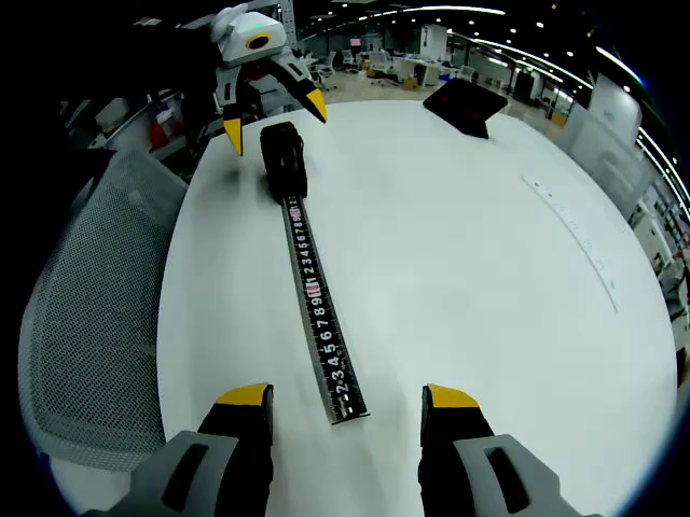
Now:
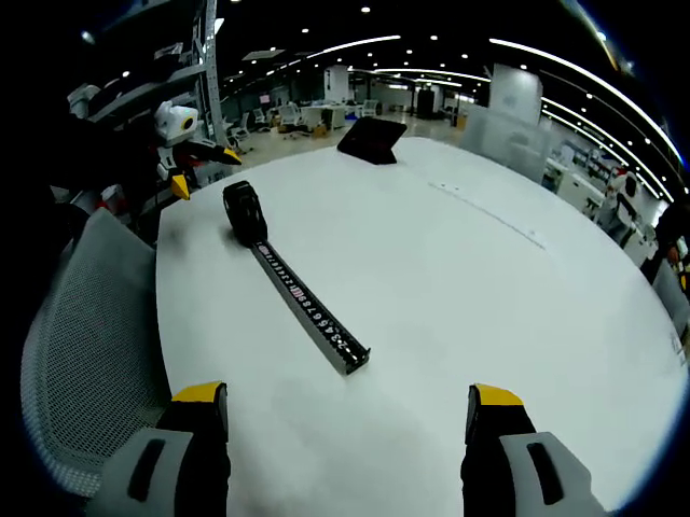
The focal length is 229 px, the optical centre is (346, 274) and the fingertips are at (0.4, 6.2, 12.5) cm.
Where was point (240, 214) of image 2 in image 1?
[275, 163]
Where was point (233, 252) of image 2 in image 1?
[262, 205]
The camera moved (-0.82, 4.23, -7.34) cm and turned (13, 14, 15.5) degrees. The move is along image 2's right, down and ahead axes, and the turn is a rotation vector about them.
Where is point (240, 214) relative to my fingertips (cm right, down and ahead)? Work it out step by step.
Match in image 1: (275, 163)
Lens distortion: large, but it has little effect on this depth
Corrected for the turn = (275, 163) rotated by (-13, -14, -15.5) degrees = (193, 243)
Parallax in x = 193 - 240 = -47 px
Pixels from centre = 193 - 346 = -153 px
Depth = (focal length · move right - pixels from centre · move ahead) / parallax = (229 · (-0.82) - (-153) · (-7.34)) / (-47) = (-187.78 - 1123.02) / (-47) = -1310.8 / (-47) = 27.9 cm
Right of the camera ≈ -14.4 cm
Down from the camera ≈ -8.1 cm
From the fingertips = (right, down, depth) - fingertips = (-14.4, -8.1, 27.9) - (0.4, 6.2, 12.5) = (-14.8, -14.3, 15.4) cm
Would closing now pinch that exact spot? no
